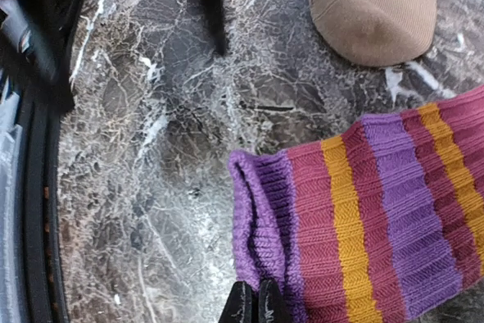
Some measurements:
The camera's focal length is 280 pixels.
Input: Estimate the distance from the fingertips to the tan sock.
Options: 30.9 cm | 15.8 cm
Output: 15.8 cm
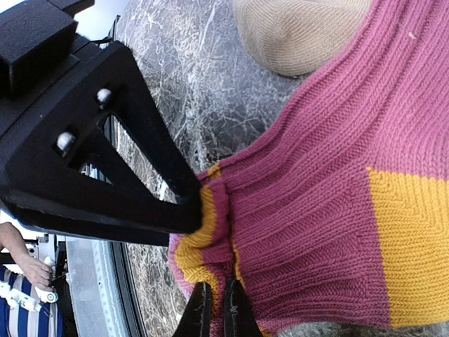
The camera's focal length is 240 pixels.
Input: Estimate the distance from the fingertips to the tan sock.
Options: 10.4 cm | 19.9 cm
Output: 10.4 cm
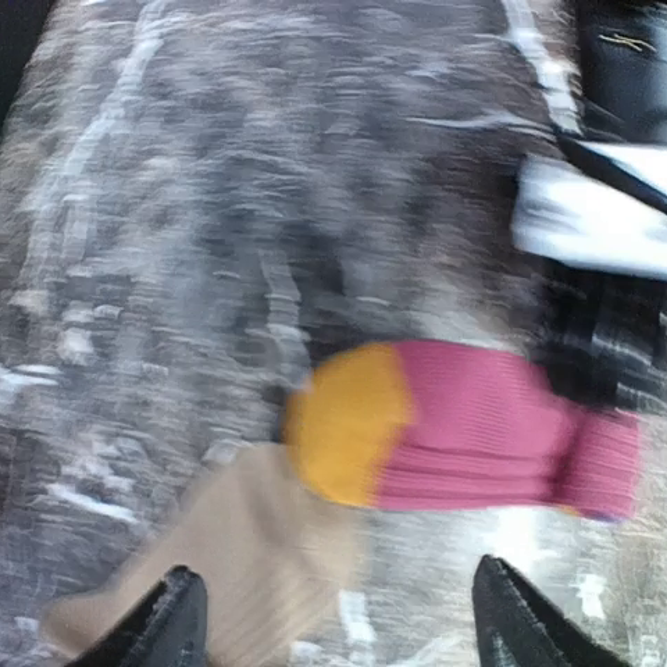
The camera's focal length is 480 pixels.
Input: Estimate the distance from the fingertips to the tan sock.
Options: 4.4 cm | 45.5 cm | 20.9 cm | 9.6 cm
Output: 9.6 cm
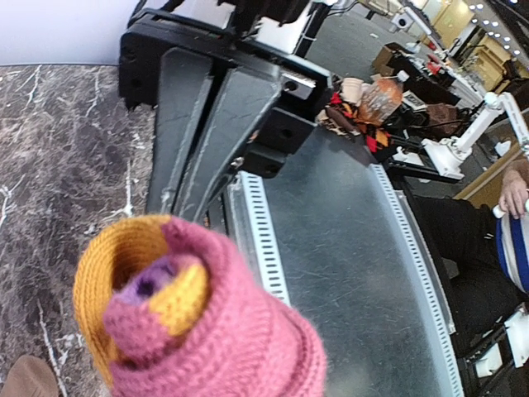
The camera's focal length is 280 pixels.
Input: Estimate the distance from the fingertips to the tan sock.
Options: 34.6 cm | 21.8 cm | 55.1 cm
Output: 34.6 cm
